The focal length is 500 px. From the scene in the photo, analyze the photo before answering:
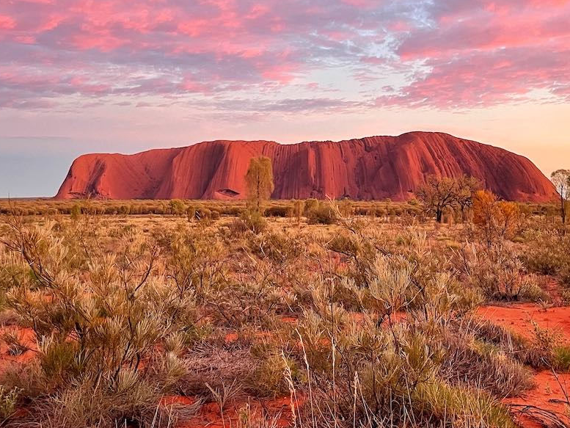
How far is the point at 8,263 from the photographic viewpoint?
10.5 meters

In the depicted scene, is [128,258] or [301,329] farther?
[128,258]

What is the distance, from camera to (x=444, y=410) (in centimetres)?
353

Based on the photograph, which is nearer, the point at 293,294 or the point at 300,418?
the point at 300,418

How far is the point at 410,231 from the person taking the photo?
584 cm

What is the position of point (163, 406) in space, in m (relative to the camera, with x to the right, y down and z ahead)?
(-1.00, 1.59, 4.39)

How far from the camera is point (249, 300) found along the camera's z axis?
7.40m

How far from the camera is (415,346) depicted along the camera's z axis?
12.5 ft

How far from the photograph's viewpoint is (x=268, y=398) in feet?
15.5

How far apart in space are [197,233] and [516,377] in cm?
849

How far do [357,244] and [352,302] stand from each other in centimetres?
128

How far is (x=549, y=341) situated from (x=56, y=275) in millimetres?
5316

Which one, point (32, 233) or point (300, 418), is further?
point (32, 233)

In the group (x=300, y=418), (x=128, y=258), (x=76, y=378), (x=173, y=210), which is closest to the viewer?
(x=300, y=418)

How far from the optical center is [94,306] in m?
4.65

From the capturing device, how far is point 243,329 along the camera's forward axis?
21.4 feet

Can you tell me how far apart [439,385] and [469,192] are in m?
36.0

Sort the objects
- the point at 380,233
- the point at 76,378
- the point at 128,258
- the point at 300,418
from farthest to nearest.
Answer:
the point at 128,258 > the point at 380,233 > the point at 76,378 > the point at 300,418

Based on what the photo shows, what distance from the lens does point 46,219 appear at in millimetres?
21272

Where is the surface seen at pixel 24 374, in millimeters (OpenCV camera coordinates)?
(-2278, 1400, 4730)

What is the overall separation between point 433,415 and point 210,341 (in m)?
3.27

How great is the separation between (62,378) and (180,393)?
1048 mm

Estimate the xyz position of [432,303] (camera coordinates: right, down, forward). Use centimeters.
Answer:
(130, 79, 439)
